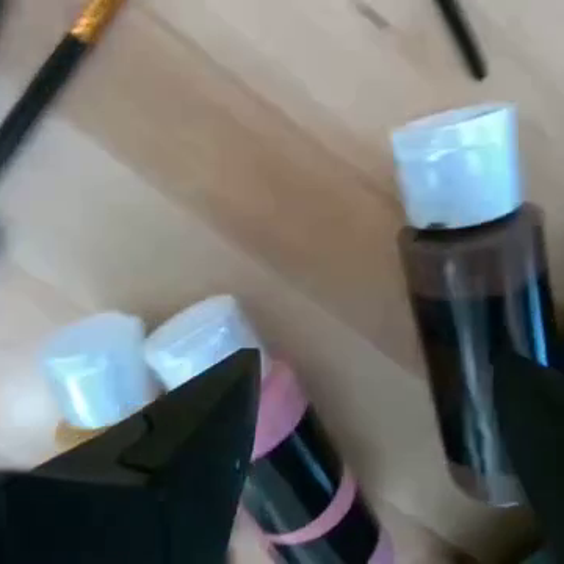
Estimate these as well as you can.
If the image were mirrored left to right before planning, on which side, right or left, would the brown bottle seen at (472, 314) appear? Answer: left
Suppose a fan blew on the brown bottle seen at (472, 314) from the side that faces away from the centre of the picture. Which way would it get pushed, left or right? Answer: left
